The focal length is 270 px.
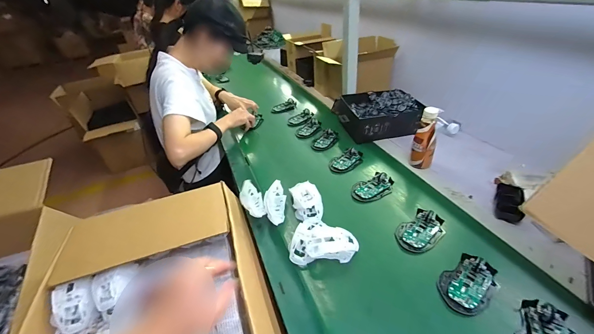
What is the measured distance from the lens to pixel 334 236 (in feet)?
1.732

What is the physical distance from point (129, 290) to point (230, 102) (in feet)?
2.475

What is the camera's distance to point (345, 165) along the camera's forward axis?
30.53 inches

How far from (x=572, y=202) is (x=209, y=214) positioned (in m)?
0.737

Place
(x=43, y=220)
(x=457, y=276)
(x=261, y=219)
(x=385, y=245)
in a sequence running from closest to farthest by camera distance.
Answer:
1. (x=457, y=276)
2. (x=385, y=245)
3. (x=261, y=219)
4. (x=43, y=220)

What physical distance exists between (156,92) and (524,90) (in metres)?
1.042

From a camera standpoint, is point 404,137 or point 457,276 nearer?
point 457,276

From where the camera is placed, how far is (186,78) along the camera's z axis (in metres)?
0.841

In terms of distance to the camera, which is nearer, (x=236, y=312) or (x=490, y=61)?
(x=236, y=312)

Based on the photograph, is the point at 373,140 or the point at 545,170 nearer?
the point at 545,170

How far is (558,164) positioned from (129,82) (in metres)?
2.392

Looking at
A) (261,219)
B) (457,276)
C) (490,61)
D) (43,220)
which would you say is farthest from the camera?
(490,61)

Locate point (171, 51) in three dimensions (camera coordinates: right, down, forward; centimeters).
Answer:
(-41.2, -38.0, 89.0)

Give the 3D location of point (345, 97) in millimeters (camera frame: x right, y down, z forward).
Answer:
(178, -254, 984)

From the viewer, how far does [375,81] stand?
109.9cm

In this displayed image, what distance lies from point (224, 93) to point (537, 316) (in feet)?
3.572

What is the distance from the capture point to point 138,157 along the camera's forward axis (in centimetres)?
215.7

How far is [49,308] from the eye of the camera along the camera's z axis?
48.0 centimetres

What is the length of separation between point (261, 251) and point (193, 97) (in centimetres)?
55.4

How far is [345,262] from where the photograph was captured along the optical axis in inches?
20.69

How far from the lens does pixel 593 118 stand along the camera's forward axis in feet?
1.762

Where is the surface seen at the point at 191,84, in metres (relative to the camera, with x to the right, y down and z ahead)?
(-0.334, -0.262, 0.858)

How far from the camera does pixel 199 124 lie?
89.9cm
